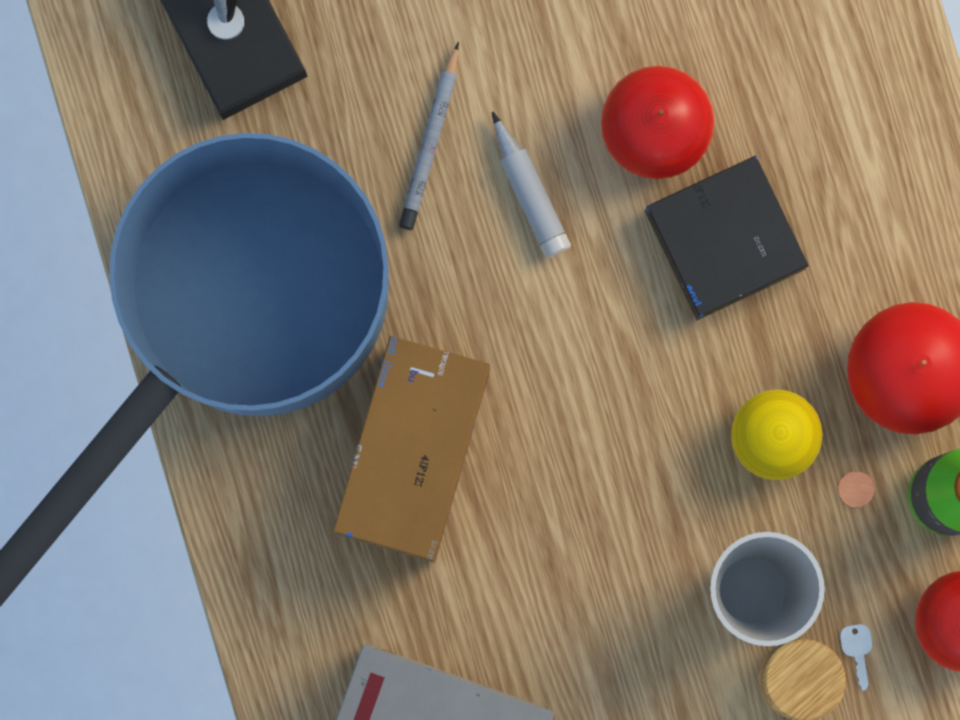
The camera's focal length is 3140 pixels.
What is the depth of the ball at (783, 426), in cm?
195.4
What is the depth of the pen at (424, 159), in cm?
203.4
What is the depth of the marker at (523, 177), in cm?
203.3
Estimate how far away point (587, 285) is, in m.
2.005
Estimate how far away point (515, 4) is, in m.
2.020
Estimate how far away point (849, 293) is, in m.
2.004
